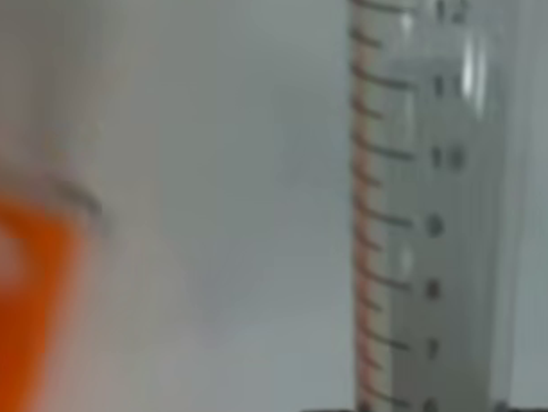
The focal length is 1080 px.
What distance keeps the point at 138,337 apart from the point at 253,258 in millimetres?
35

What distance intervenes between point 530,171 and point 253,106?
7.4 centimetres

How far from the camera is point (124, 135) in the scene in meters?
0.288

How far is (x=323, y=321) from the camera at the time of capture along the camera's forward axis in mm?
273

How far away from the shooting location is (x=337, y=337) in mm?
272

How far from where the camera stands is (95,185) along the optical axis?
0.944 feet

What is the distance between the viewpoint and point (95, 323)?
28.3cm

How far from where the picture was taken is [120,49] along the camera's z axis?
29.1 cm

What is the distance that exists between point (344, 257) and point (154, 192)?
0.172ft

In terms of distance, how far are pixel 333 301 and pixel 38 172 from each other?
0.084 m

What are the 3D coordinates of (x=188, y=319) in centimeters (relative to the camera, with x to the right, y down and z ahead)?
(-2.2, 2.9, 27.9)

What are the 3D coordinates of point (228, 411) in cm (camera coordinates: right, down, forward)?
(-1.1, 5.2, 27.4)

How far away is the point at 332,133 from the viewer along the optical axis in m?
0.279

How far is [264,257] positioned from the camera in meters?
0.278
